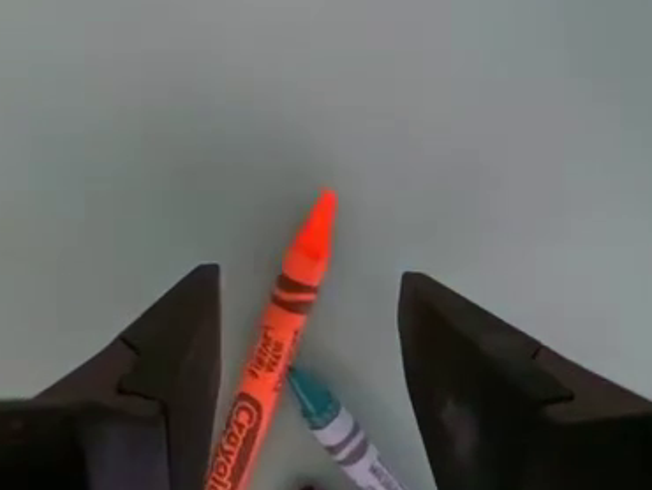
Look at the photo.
Question: The gripper tips — how far from the orange-red crayon seen at x=307, y=258, in centimeters? No need to be exact.
Answer: 1 cm from the fingertips.

